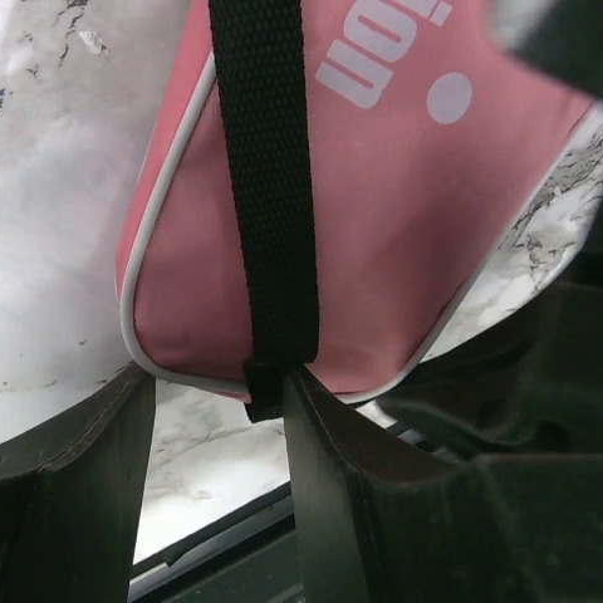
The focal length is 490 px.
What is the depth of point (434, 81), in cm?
10.6
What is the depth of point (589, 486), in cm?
3.2
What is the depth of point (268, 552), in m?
0.228
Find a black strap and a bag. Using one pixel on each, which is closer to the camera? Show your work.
Black strap: pixel (258, 40), depth ≈ 9.7 cm
Bag: pixel (362, 238), depth ≈ 12.2 cm
Comparison: 9.7 < 12.2
Closer: black strap
